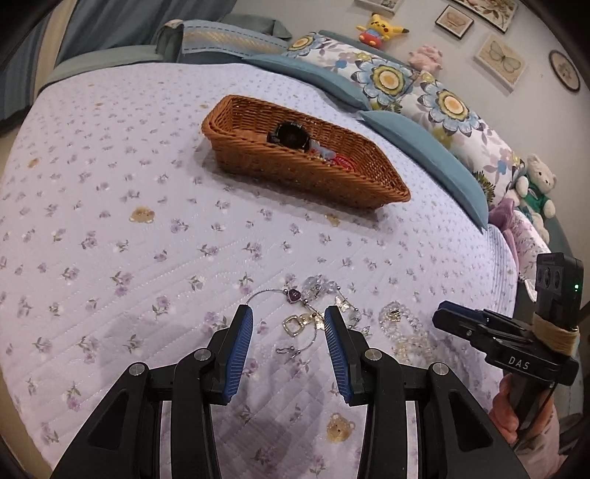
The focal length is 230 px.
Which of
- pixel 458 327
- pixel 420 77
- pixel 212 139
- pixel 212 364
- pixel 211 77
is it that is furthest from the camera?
pixel 420 77

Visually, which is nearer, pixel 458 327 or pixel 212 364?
pixel 212 364

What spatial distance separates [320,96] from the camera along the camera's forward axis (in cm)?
73.3

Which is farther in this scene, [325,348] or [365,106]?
[365,106]

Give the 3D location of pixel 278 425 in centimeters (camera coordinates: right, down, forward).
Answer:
(-0.8, 10.9, 11.2)

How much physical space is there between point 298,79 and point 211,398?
1.06 meters

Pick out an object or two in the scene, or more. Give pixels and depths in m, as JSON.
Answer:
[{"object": "black watch", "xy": [290, 135], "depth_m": 0.308}, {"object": "purple heart", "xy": [294, 296], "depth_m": 0.183}, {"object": "brown wicker basket", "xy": [317, 173], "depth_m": 0.253}]

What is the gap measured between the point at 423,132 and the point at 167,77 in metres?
0.91

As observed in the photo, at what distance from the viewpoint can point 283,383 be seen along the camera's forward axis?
5.28 inches

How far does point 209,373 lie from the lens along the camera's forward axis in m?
0.07

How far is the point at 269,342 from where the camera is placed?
0.495 feet

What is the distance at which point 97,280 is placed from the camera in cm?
11.6

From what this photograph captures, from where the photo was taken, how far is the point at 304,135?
0.991 ft

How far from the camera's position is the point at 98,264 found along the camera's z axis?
0.404ft

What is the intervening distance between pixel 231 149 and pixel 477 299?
18.78 inches

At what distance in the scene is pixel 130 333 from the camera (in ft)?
0.36

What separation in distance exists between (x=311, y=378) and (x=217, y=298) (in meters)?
0.09

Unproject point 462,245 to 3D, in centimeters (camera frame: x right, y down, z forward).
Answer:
(46.4, -1.8, 48.7)
